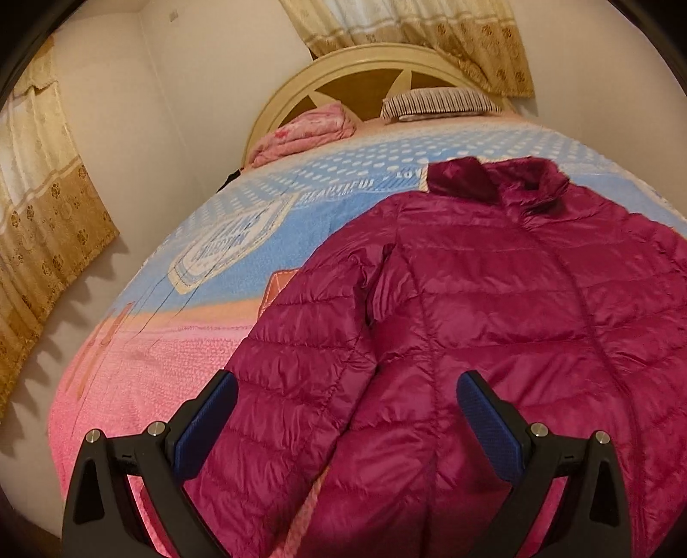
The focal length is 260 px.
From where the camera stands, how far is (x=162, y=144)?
1.403m

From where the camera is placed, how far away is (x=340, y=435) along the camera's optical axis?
15.6cm

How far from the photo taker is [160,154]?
1.403 metres

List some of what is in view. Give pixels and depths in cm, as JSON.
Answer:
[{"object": "magenta quilted puffer jacket", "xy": [493, 300], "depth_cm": 17.6}, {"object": "cream headboard", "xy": [343, 69], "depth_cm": 117.1}, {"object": "folded pink quilt", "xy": [300, 133], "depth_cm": 112.6}, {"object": "striped pillow", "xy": [437, 100], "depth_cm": 101.1}]

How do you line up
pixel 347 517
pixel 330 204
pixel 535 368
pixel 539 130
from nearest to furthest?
pixel 347 517 → pixel 535 368 → pixel 330 204 → pixel 539 130

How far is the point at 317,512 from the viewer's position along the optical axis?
0.370 ft

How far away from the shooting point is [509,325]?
15.9cm

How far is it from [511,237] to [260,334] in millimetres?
280

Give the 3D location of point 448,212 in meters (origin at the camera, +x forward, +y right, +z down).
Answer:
(0.292, 0.125, -0.099)

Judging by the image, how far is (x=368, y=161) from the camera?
2.153 feet

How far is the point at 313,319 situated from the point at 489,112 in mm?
1459

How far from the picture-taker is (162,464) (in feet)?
0.152

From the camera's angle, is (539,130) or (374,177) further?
(539,130)

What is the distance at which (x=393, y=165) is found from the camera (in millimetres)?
569

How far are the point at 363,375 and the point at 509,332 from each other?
10.7 centimetres

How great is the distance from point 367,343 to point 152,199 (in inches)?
76.25

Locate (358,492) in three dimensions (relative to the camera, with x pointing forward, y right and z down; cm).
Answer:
(11.6, 0.7, 11.0)

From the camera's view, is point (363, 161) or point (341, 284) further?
point (363, 161)
